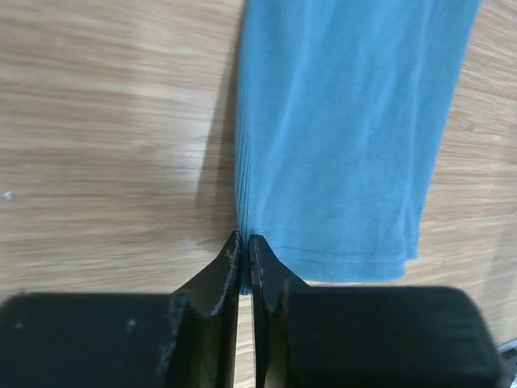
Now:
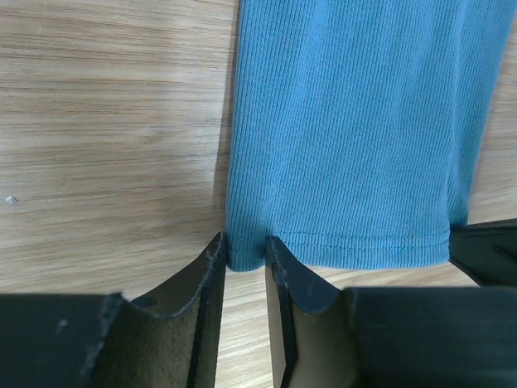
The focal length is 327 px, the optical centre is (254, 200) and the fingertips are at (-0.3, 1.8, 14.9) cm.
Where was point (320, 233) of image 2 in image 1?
[295, 247]
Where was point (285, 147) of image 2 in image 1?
[272, 169]
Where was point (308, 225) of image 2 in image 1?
[286, 240]
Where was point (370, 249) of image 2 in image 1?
[338, 264]
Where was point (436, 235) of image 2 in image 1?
[395, 253]
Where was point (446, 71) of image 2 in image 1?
[406, 113]
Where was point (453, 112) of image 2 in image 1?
[411, 147]
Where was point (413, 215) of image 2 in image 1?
[376, 234]
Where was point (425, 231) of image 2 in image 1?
[386, 250]
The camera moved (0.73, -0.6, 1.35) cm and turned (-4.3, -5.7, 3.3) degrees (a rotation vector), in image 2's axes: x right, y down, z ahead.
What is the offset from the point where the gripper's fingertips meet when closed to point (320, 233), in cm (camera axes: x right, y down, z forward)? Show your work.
In image 1: (295, 247)
Lens distortion: small
Corrected for the turn = (295, 247) rotated by (4.3, 5.7, -3.3) degrees = (330, 219)
Disparity in y = 219 - 233 = -14 px
Pixels from centre = 219 - 200 = 19 px
Depth = (focal length * move down - pixels from centre * move ahead) / disparity = (327 * (-0.6) - 19 * 1.35) / (-14) = (-196.2 - 25.65) / (-14) = -221.85 / (-14) = 15.8 cm
Right of the camera = (x - centre x) * depth / focal length = (320 - 254) * 15.8 / 327 = 3.2 cm
Down from the camera = (y - centre y) * depth / focal length = (233 - 200) * 15.8 / 327 = 1.6 cm
From the fingertips = (right, down, depth) - fingertips = (3.2, 1.6, 15.8) - (-0.3, 1.8, 14.9) = (3.5, -0.2, 0.9) cm
Would the fingertips close on that exact spot? maybe
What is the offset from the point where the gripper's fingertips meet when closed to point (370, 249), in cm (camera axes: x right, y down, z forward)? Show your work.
In image 1: (338, 264)
Lens distortion: small
Corrected for the turn = (338, 264) rotated by (4.3, 5.7, -3.3) degrees = (375, 234)
Disparity in y = 234 - 249 = -15 px
Pixels from centre = 234 - 200 = 34 px
Depth = (focal length * move down - pixels from centre * move ahead) / disparity = (327 * (-0.6) - 34 * 1.35) / (-15) = (-196.2 - 45.9) / (-15) = -242.1 / (-15) = 16.1 cm
Right of the camera = (x - centre x) * depth / focal length = (370 - 254) * 16.1 / 327 = 5.7 cm
Down from the camera = (y - centre y) * depth / focal length = (249 - 200) * 16.1 / 327 = 2.4 cm
From the fingertips = (right, down, depth) - fingertips = (5.7, 2.4, 16.1) - (-0.3, 1.8, 14.9) = (6.0, 0.6, 1.2) cm
Would the fingertips close on that exact spot? no
